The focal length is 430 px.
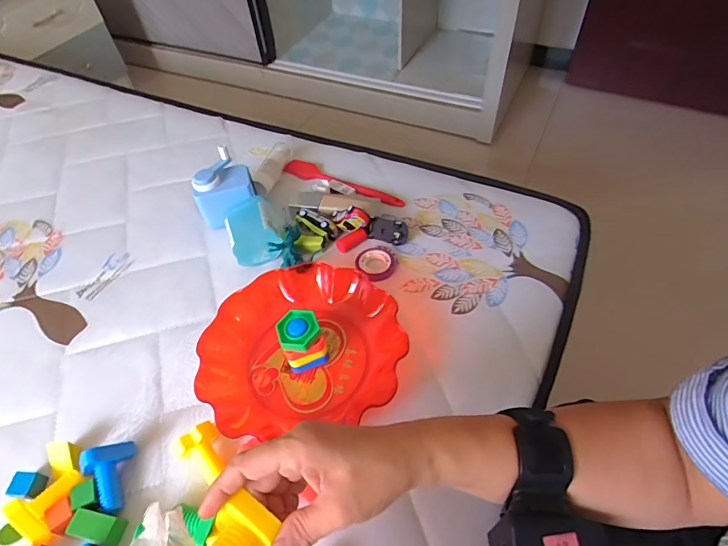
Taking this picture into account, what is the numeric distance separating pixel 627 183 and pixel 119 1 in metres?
1.82

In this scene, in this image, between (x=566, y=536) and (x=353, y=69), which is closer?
(x=566, y=536)

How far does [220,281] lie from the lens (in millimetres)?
542

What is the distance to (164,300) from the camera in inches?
21.11

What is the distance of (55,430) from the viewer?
1.442ft

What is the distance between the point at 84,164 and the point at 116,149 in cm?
5.4

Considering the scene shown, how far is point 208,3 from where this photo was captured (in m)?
1.36

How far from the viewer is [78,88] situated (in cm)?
83.6

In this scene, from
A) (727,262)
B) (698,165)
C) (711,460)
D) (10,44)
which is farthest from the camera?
(727,262)

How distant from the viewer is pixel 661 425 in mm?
301

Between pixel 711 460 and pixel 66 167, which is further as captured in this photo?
pixel 66 167

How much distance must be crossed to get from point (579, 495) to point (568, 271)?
1.003ft

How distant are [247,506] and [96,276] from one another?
16.93 inches

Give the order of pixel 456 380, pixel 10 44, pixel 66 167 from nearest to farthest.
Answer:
1. pixel 456 380
2. pixel 66 167
3. pixel 10 44

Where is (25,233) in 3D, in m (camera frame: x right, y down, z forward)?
(-0.475, -0.056, 0.606)

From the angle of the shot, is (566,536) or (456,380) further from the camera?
(456,380)

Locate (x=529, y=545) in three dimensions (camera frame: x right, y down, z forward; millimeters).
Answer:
(100, 166, 263)

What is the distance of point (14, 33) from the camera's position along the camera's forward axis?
3.831 ft

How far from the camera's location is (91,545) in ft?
1.19

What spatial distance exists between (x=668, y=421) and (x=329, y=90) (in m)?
1.42

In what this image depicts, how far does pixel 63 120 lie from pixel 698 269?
6.413 ft

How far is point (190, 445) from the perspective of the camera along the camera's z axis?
1.280ft

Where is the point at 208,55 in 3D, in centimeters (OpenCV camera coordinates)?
(-55.9, -77.7, 154.8)
